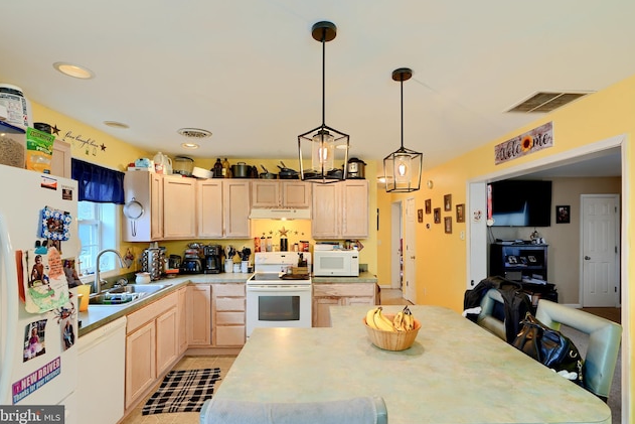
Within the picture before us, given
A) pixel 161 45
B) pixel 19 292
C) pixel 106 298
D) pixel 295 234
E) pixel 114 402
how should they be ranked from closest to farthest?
pixel 19 292 < pixel 161 45 < pixel 114 402 < pixel 106 298 < pixel 295 234

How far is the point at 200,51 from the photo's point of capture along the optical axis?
1.60 metres

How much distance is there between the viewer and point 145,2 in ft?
4.08

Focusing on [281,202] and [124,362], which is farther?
[281,202]

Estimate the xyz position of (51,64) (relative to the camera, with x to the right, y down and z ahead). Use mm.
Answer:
(-1501, -830, 1724)

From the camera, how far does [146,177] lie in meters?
3.32

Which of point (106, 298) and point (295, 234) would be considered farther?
point (295, 234)

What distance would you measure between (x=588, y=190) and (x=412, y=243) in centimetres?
324

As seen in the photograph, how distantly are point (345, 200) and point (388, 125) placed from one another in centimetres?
135

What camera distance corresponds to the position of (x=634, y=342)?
6.13 ft

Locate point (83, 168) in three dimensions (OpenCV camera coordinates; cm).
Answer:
(-210, -39, 274)

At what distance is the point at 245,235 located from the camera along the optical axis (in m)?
3.85

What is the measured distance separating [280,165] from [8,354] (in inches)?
130

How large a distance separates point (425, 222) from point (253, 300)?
3225 millimetres

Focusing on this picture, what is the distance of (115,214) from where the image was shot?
3.26 metres

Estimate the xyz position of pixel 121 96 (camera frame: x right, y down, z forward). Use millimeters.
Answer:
(-1378, -812, 2143)

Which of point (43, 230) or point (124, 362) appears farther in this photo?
point (124, 362)

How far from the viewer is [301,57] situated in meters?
1.66

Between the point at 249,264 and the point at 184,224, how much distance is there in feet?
3.10

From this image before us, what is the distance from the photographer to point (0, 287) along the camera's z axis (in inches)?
44.5

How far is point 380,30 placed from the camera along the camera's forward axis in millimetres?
1423

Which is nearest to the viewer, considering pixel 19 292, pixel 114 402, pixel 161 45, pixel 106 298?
pixel 19 292

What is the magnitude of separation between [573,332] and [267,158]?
4906 mm
